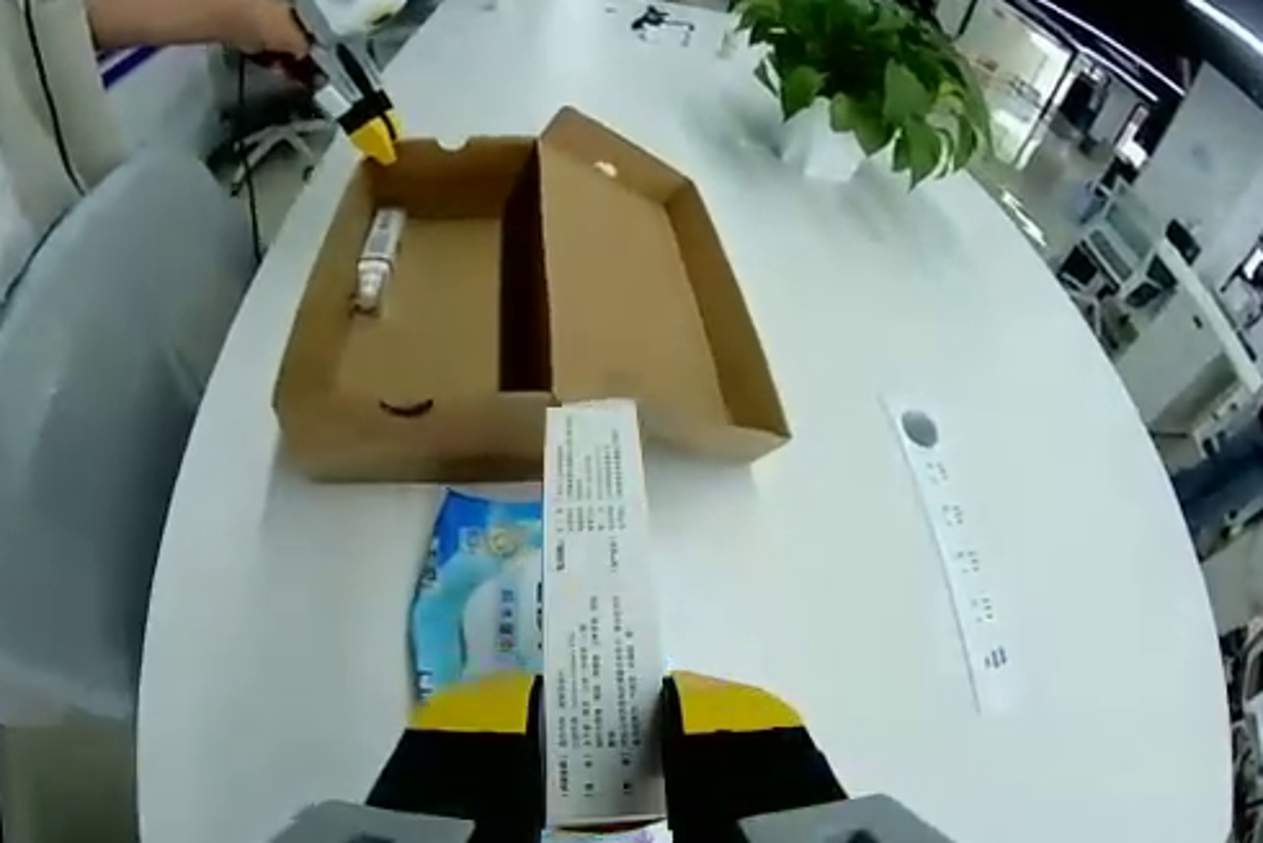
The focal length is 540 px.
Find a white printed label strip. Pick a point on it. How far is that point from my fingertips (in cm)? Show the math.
Where the fingertips would meet: pixel (650, 660), depth ≈ 12.8 cm
White printed label strip: pixel (604, 604), depth ≈ 12.0 cm
Ahead = object depth - fingertip depth = 12.0 - 12.8 = -0.8 cm
Right of the fingertips ≈ -1.2 cm
Down from the fingertips ≈ -1.7 cm
Straight-line distance = √(ahead² + right² + down²) = √((-0.8)² + (-1.2)² + (-1.7)²) = 2.2 cm
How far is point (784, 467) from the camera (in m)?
0.380
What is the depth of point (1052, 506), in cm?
40.8
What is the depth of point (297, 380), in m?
0.280
